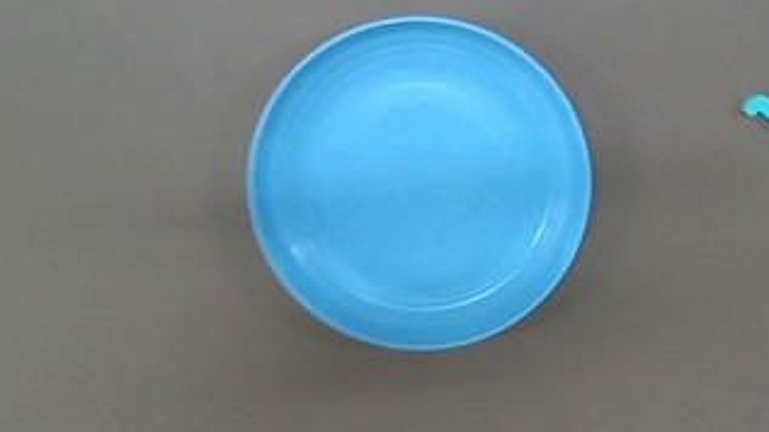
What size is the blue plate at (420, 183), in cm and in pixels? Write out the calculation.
Actual size ≈ 19.9 cm
Opposite edges: (246, 184), (593, 184)
Size in the image = 593 − 246 = 347 px
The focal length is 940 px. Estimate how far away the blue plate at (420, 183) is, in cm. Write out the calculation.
Depth = focal length × actual size ÷ size in the image = 940 × 19.9 ÷ 347 = 53.9 cm
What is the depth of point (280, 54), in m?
0.548
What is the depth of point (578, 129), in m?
0.534
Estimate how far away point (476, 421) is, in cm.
60.3
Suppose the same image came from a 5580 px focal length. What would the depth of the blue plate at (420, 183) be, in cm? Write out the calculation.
Depth = focal length × actual size ÷ size in the image = 5580 × 19.9 ÷ 347 = 320.0 cm
